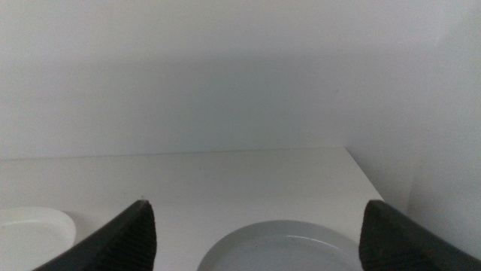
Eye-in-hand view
* **gripper translation to the grey bowl located at [285, 245]:** 4.8 centimetres right, 18.3 centimetres down, 23.0 centimetres forward.
* **required lateral move for the white bowl located at [31, 225]:** Left.
